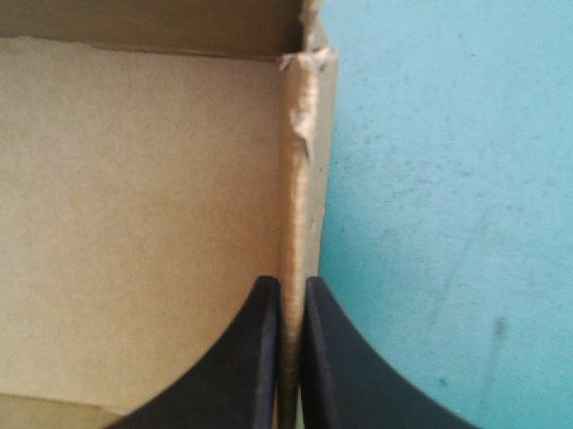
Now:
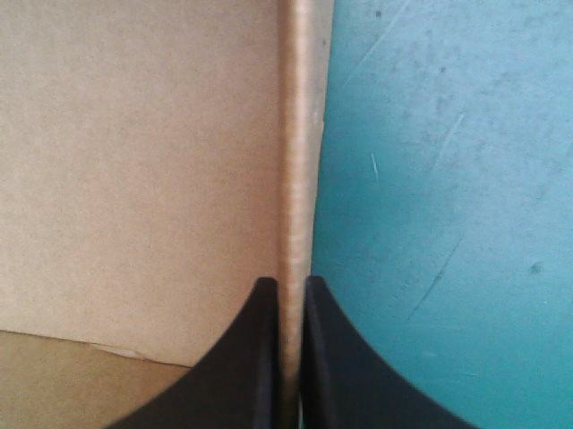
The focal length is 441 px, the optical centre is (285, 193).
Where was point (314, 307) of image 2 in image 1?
on the gripper
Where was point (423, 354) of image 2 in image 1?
out of view
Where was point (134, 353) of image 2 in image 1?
out of view
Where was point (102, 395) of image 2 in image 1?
out of view
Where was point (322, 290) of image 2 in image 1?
on the gripper
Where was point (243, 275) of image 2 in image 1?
hidden
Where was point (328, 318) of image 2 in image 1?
on the gripper
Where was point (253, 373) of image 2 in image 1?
on the gripper
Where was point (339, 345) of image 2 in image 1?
on the gripper
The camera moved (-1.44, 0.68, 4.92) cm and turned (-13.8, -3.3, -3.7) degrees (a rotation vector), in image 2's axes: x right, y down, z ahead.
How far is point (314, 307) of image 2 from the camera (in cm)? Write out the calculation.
Match in image 1: it moves with the camera, so can't triangulate
Depth by eye: about 10.0 cm
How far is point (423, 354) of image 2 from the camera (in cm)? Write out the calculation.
Match in image 1: out of view, so can't triangulate
Depth by eye: about 19.0 cm
